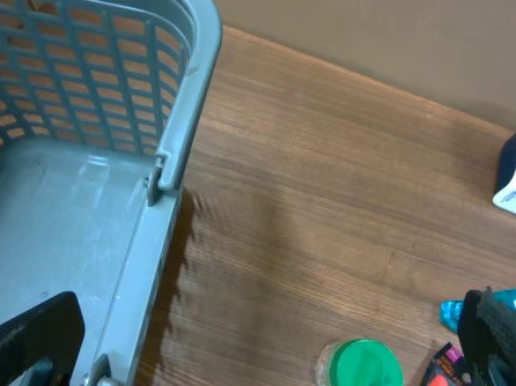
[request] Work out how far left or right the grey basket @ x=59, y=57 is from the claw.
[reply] Close to 19.1cm to the left.
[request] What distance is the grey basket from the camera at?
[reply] It's about 33.5cm away.
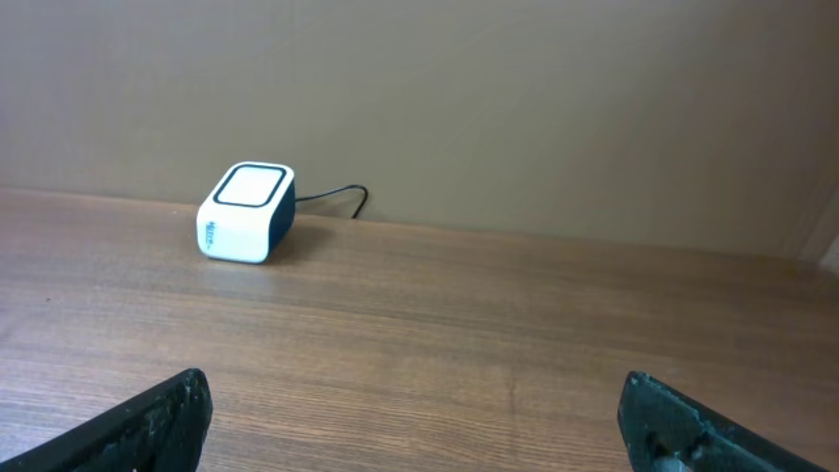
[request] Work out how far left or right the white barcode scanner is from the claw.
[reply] Close to 20.0cm to the left.
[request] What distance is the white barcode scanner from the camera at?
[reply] It's about 49.4cm away.
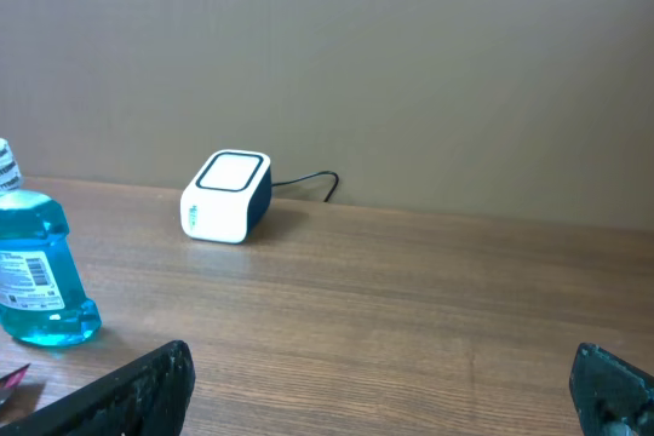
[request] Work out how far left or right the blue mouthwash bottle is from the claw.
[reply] Close to 27.6cm to the left.
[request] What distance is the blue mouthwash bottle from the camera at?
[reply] It's about 32.0cm away.
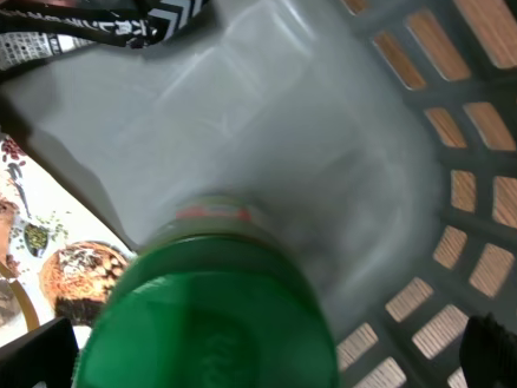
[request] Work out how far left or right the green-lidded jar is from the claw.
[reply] Close to 1.0cm to the left.
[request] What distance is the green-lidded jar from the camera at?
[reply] It's about 7.4cm away.
